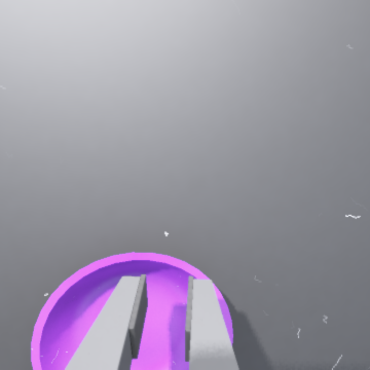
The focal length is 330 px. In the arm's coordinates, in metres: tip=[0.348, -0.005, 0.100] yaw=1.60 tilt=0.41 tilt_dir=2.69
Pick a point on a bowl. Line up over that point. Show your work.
Bowl: at (93, 292)
Spot straight below the gripper: (162, 264)
Error right in the picture ≈ -0.027 m
Error up in the picture ≈ -0.015 m
Picture right, in the arm's axes = (cos(yaw), sin(yaw)) = (cos(1.60), sin(1.60)) = (-0.029, 1.000)
Picture up, in the arm's axes = (-sin(yaw), cos(yaw)) = (-1.000, -0.029)
Move = error right * picture right + error up * picture up = -0.027 * (-0.029, 1.000) + (-0.015) * (-1.000, -0.029) = (0.016, -0.027) m
Goal = tip + move = (0.348, -0.005) + (0.016, -0.027) = (0.364, -0.032) m
Distance to move = sqrt(0.016^2 + (-0.027)^2) = 0.031 m
Lined up before the move (within 0.02 m)? 0.031 >= 0.02, so no
